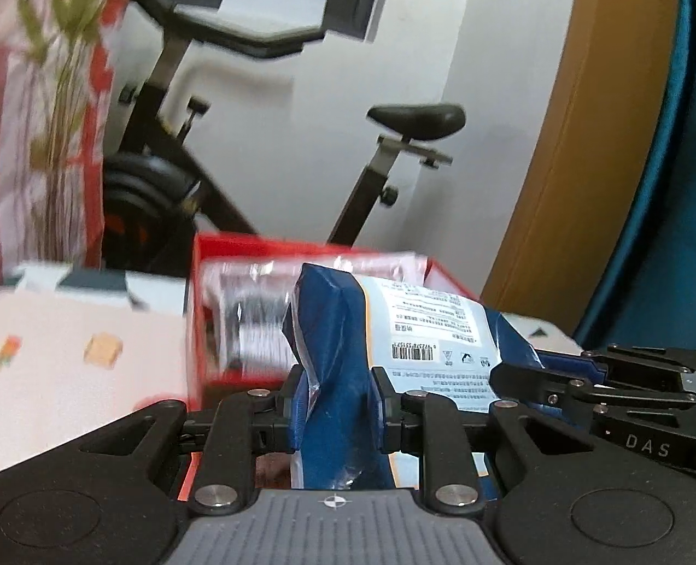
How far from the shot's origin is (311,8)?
1.119 m

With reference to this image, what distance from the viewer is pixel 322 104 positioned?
3.803ft

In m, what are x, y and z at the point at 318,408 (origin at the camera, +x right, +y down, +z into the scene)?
(-0.011, 0.049, 0.154)

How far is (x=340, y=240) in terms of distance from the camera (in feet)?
3.510

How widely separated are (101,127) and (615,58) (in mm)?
1087

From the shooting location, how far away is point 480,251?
3.165 feet

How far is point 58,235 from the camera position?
1.942 ft

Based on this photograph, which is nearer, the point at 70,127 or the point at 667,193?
the point at 70,127

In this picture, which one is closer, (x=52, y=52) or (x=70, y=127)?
(x=52, y=52)

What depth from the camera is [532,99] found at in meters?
0.804

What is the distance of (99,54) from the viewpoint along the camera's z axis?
1.852 ft

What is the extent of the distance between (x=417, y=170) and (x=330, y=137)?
318 mm

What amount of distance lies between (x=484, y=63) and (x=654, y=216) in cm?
61.9

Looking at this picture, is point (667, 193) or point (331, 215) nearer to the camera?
point (667, 193)

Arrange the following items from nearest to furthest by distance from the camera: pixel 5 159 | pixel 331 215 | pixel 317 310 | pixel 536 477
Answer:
pixel 536 477, pixel 317 310, pixel 5 159, pixel 331 215

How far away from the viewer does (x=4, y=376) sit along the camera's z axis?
0.298 meters

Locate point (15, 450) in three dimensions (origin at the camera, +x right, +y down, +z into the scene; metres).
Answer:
(-0.282, 0.145, 0.241)

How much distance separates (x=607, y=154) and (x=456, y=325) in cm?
80.7

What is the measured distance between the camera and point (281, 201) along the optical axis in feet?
4.135

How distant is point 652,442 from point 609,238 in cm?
91.8

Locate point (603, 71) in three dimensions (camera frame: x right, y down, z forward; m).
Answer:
(0.537, -0.436, 0.648)

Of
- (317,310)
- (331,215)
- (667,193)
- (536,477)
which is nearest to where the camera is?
(536,477)

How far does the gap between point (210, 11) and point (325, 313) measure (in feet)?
4.159
